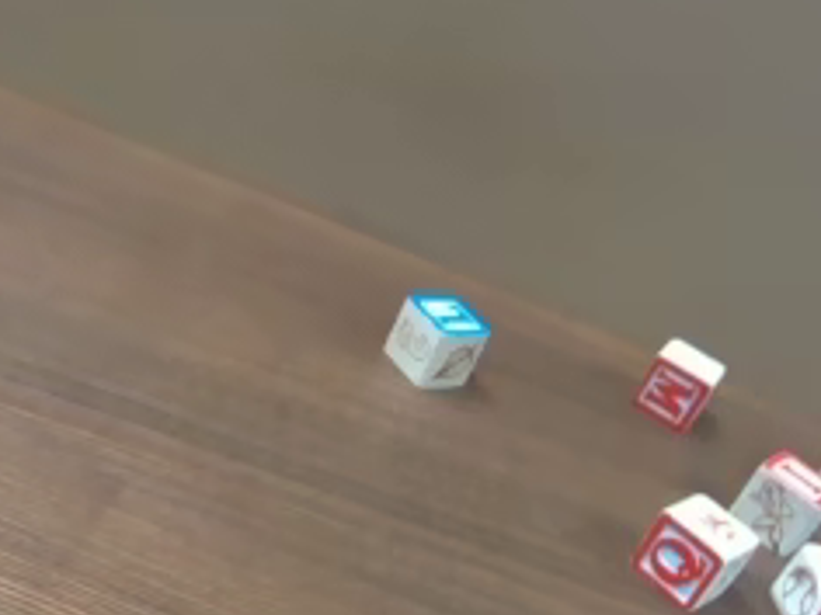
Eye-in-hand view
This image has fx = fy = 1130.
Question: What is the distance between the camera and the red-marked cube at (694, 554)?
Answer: 16.7in

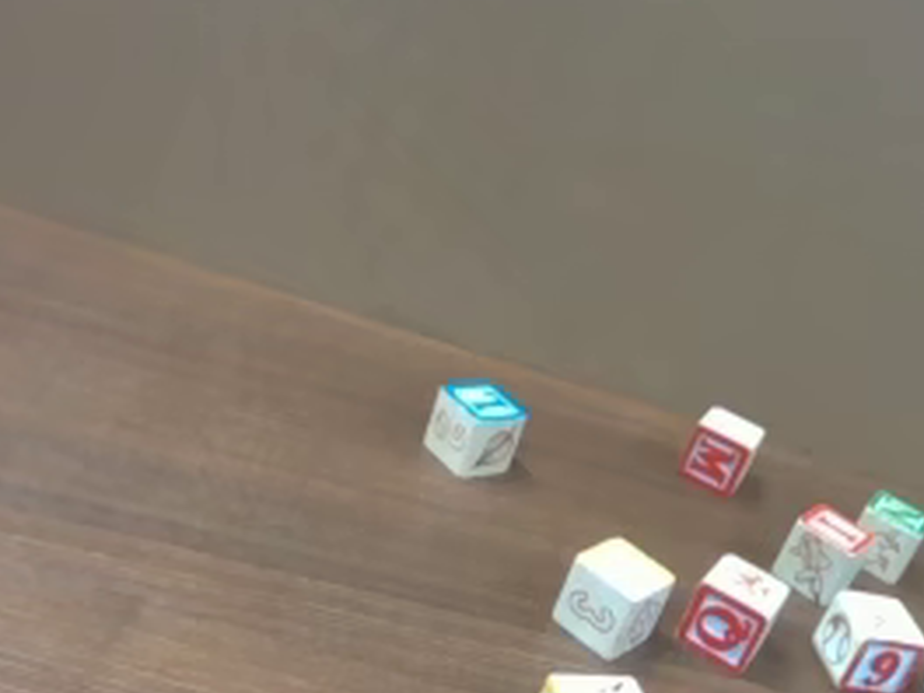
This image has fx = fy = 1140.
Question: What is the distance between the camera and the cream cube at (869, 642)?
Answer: 17.5in

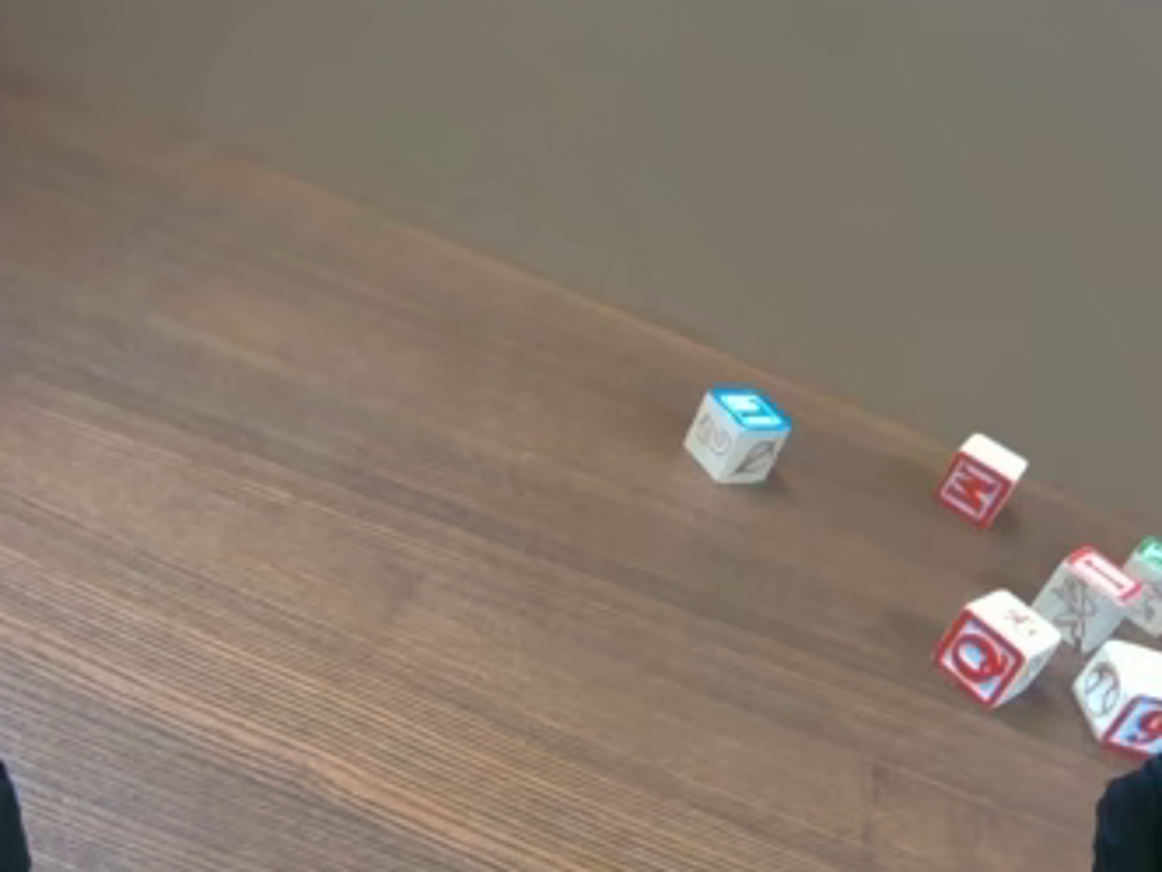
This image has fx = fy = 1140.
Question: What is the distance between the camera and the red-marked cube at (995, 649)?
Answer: 16.7in

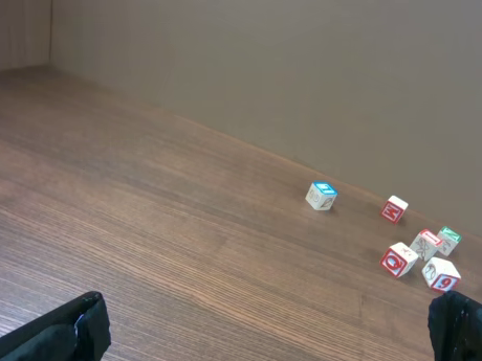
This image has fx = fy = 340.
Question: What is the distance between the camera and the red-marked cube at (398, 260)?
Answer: 16.7in

